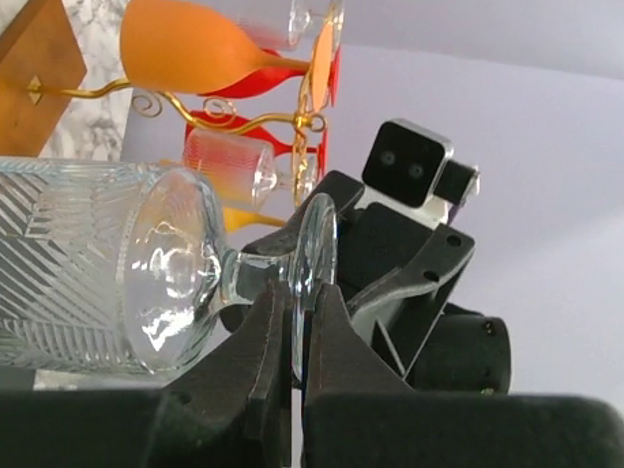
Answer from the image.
The surface at column 72, row 178 or the surface at column 274, row 253, farther from camera? Answer in a sentence. The more distant is the surface at column 274, row 253.
At what distance from the camera does the surface at column 365, row 212 appear in millimeters? Tell me briefly. 281mm, roughly.
Distance of the surface at column 104, row 19 from the lens in millimeters? Answer in a sentence. The surface at column 104, row 19 sits about 775mm away.
Guess how far the surface at column 330, row 301 is from the lens. (Unit: millimeters) Tell me briefly. Roughly 120mm.
Between the surface at column 112, row 78 and the surface at column 294, row 48, what's closest to the camera? Tell me briefly. Going with the surface at column 294, row 48.
Based on this photo, what's the distance between the surface at column 104, row 19 and the surface at column 112, row 78 in millimeters? Tell me briefly. Best guess: 91mm.
Give me the direct distance from the surface at column 365, row 212 to the surface at column 294, row 48. (Unit: millimeters) Tell me briefly. 334mm or so.
